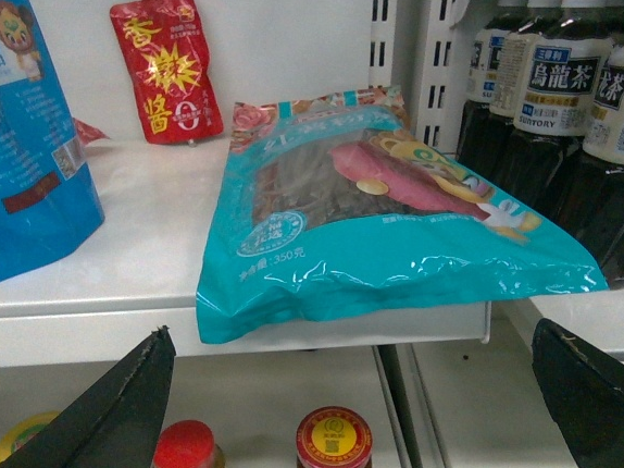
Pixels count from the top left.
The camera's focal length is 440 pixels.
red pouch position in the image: (x=165, y=72)
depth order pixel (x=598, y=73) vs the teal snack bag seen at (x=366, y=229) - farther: pixel (x=598, y=73)
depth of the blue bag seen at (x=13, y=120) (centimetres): 25.8
